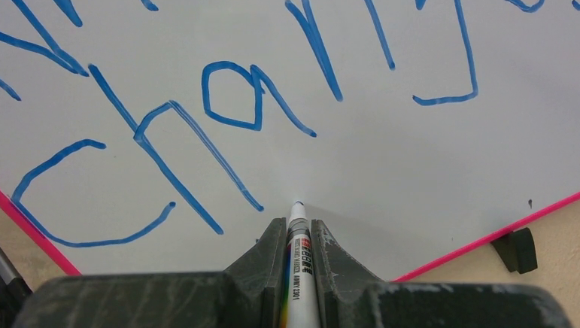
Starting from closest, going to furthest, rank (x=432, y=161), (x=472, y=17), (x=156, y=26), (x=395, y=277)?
1. (x=156, y=26)
2. (x=472, y=17)
3. (x=432, y=161)
4. (x=395, y=277)

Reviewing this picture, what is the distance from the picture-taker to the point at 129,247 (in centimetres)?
18.6

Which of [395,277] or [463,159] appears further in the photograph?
[395,277]

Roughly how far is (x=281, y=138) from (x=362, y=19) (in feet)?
0.24

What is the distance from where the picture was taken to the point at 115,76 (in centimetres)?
15.3

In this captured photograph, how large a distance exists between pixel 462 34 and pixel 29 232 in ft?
0.83

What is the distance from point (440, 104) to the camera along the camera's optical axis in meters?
0.18

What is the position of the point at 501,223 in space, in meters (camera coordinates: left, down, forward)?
(-0.147, 0.041, 0.218)

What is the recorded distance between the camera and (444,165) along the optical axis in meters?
0.20

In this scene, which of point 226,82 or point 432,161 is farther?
point 432,161

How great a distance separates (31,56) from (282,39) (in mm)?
110

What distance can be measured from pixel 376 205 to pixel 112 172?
0.488 ft

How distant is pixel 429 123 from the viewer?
18.8cm

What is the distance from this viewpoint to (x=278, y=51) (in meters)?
0.16

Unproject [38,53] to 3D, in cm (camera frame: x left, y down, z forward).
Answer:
(10.8, -4.8, 14.6)

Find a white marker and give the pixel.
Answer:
(296, 289)

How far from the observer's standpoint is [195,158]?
6.81 inches

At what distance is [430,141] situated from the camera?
0.629 ft
